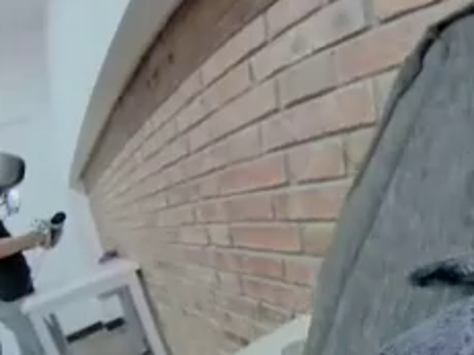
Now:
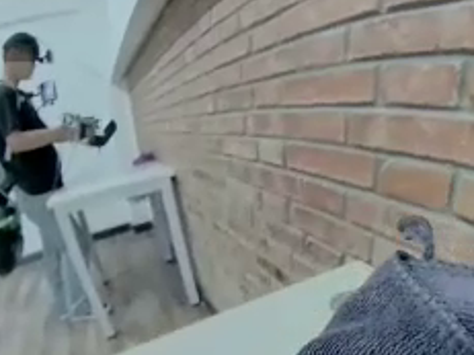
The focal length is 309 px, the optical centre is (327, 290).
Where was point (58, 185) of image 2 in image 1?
[30, 290]
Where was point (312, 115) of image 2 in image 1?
[246, 200]
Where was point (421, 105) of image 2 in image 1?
[321, 179]
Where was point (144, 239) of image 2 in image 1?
[117, 335]
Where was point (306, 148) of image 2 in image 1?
[247, 228]
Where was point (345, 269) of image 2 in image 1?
[295, 323]
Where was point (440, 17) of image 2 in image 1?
[320, 106]
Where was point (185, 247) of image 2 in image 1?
[158, 336]
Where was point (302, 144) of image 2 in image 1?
[243, 225]
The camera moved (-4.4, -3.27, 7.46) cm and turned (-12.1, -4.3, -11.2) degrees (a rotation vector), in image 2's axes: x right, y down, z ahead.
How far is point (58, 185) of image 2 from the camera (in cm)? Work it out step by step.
Same point in image 1: (30, 290)
Lens distortion: too large to triangulate
Estimated depth ~ 131.4 cm
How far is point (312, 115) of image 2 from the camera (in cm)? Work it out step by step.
Same point in image 1: (246, 200)
Lens distortion: too large to triangulate
Estimated depth ~ 47.0 cm
